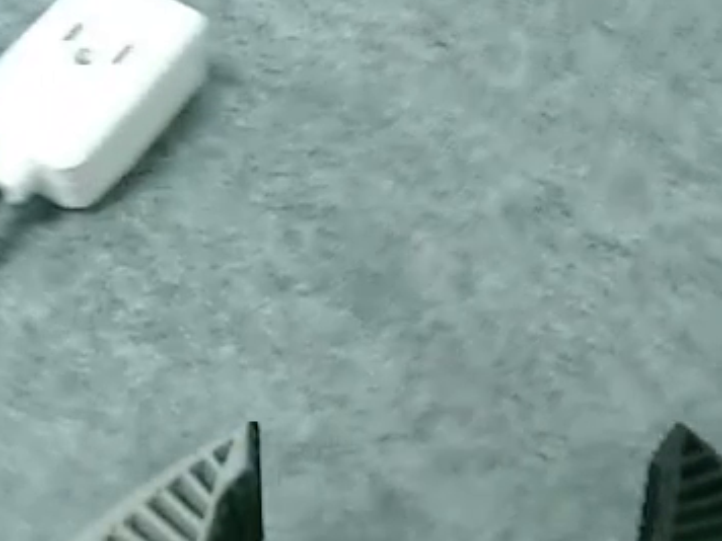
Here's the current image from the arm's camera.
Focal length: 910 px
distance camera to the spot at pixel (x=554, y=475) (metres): 0.18
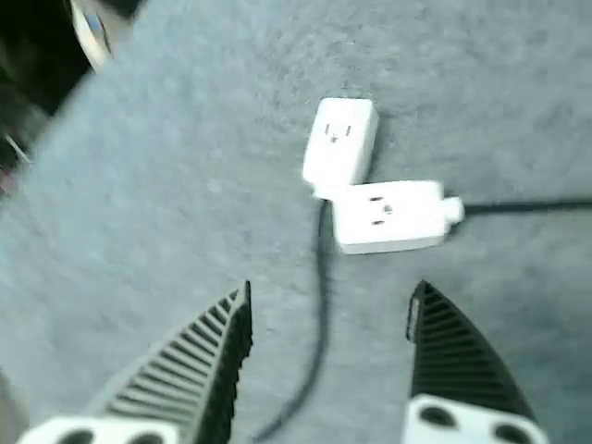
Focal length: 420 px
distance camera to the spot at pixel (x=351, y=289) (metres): 0.21
